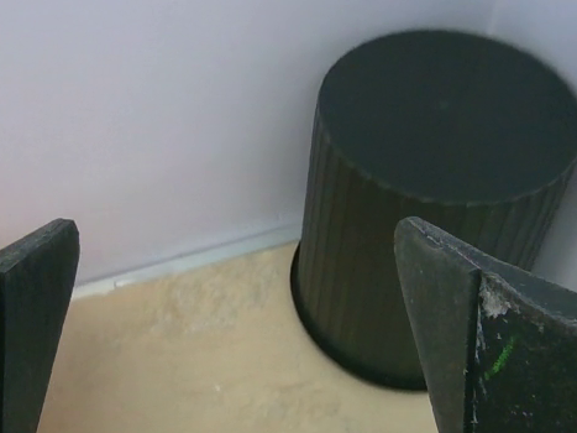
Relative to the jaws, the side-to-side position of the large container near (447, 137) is 0.144 m to the right.
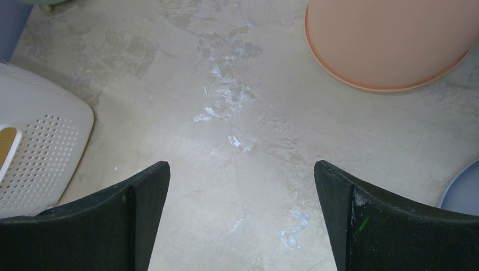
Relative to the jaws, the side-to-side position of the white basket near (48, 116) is 0.327 m to the left.
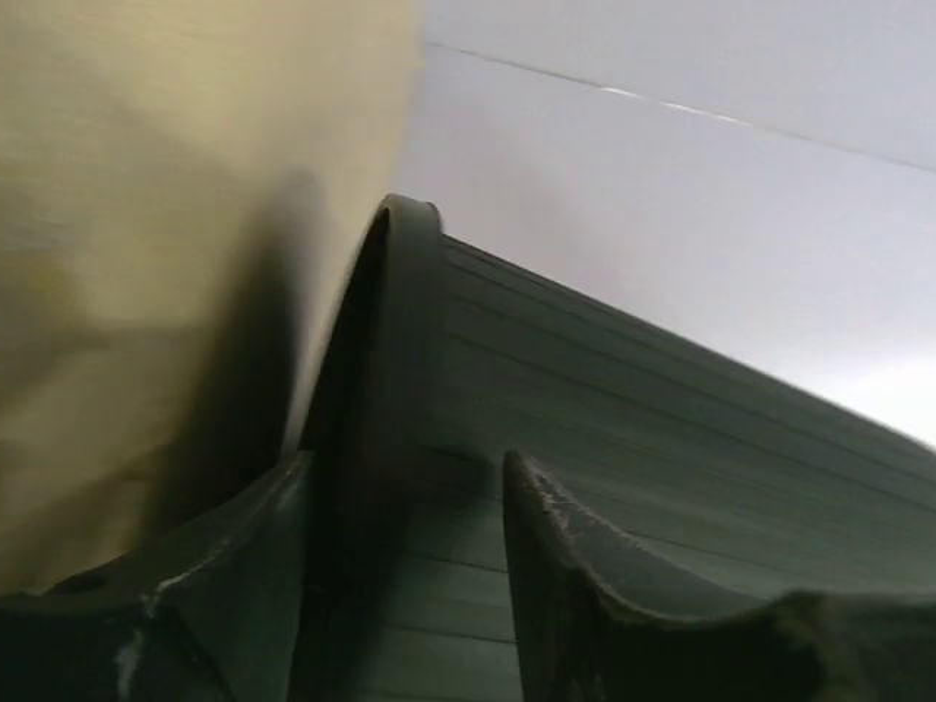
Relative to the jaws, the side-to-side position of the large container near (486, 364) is 0.017 m to the right.
